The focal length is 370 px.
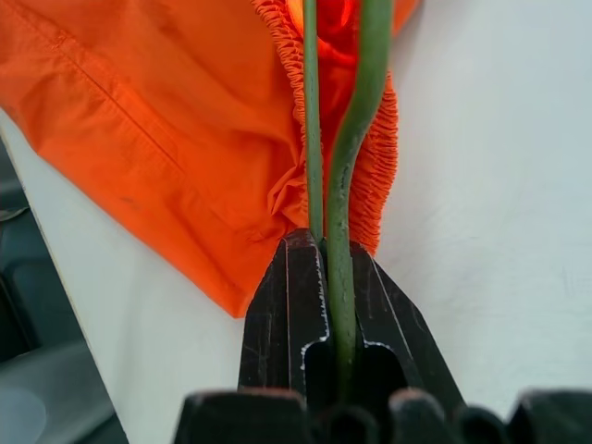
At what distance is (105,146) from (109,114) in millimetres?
16

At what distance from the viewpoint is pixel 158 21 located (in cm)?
18.0

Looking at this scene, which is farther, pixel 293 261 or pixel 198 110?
pixel 198 110

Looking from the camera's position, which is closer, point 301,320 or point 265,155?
point 301,320

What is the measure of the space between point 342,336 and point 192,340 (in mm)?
146

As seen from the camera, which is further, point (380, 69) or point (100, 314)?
point (100, 314)

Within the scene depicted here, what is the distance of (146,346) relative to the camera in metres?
0.186

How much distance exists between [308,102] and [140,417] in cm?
17.6

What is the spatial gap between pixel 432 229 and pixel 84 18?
210 mm

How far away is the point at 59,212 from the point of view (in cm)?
18.6

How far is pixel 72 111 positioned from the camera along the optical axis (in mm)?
183

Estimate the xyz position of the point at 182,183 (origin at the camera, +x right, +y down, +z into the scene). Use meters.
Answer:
(-0.054, -0.019, 0.182)

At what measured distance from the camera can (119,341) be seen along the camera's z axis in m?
0.183

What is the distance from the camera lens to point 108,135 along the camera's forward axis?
0.600ft

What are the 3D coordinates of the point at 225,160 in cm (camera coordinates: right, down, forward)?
(-3.3, -3.0, 18.0)

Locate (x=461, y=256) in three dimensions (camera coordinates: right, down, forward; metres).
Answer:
(0.088, 0.018, 0.189)

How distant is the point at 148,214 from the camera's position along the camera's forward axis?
179mm

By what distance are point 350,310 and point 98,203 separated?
0.163 m

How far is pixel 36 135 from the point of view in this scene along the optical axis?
0.181 m

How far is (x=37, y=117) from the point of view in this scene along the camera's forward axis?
181 millimetres

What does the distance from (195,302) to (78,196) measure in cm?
8.2
